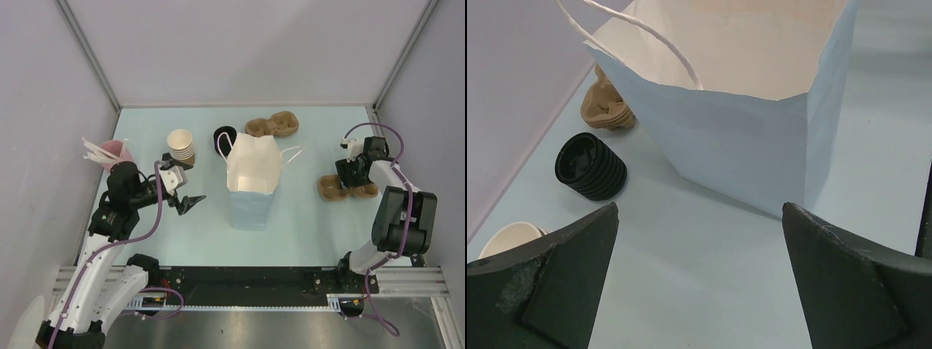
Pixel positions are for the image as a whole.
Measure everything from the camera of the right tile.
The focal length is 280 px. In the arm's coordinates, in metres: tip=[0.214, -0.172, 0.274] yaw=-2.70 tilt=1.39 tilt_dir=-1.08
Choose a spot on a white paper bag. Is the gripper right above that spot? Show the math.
White paper bag: at (743, 145)
Where the gripper would land: (761, 282)
Offset right in the image ~ 0.018 m (measured in the arm's xy plane; from this camera angle, the point appears left of the landing spot)
Offset up in the image ~ 0.084 m
Image right, in the arm's axes = (cos(yaw), sin(yaw)) = (cos(-2.70), sin(-2.70)) = (-0.904, -0.427)
Image up, in the arm's axes = (-sin(yaw), cos(yaw)) = (0.427, -0.904)
Move = offset right * image right + offset up * image up = 0.018 * (-0.904, -0.427) + 0.084 * (0.427, -0.904) = (0.020, -0.084) m
Goal = tip + move = (0.214, -0.172) + (0.020, -0.084) = (0.234, -0.256) m
Distance to move = sqrt(0.020**2 + (-0.084)**2) = 0.086 m
Lined up (within 0.02 m)? 0.086 >= 0.02, so no
